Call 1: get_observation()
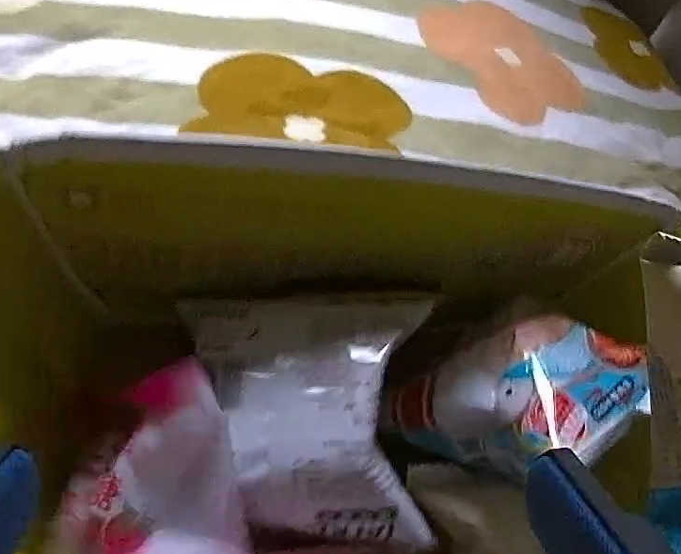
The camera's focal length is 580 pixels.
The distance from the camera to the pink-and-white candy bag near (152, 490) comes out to 172 millimetres.
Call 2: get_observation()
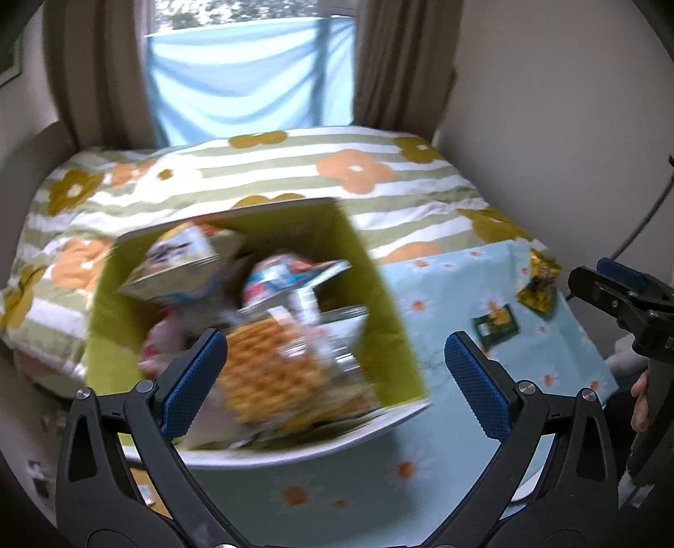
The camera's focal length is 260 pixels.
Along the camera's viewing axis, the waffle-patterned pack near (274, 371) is 170 millimetres out.
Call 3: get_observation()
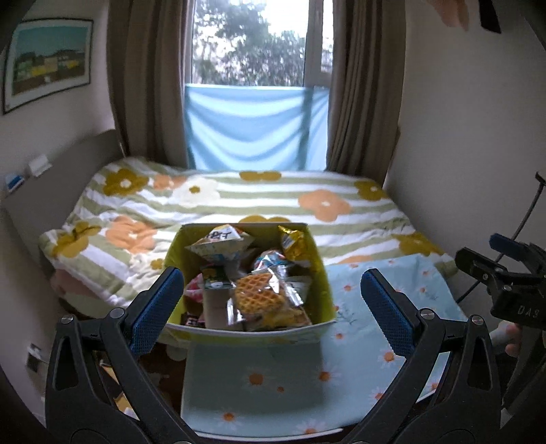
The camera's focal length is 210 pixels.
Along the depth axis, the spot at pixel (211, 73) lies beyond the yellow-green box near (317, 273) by 860 millimetres.
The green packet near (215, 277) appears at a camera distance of 372 millimetres.
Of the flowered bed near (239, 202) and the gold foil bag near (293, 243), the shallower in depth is the gold foil bag.
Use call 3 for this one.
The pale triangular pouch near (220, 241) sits 375 millimetres from the camera.
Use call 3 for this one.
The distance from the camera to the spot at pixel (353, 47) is 989 millimetres.
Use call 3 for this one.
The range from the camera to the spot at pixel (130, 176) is 1108 millimetres.
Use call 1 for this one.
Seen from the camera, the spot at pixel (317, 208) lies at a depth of 211 millimetres.
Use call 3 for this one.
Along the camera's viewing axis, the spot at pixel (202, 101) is 1340 millimetres out.
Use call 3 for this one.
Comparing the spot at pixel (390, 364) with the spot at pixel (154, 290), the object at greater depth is the spot at pixel (390, 364).
